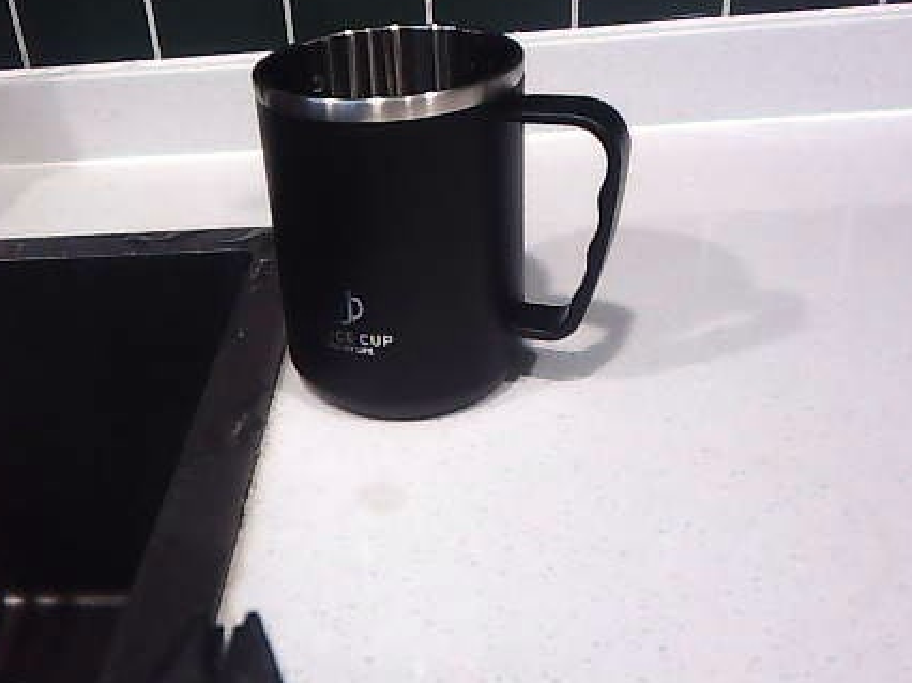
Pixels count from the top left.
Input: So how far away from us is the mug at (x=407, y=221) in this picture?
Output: 28.4 cm.
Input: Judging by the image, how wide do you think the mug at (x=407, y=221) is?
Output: 10.8 cm.
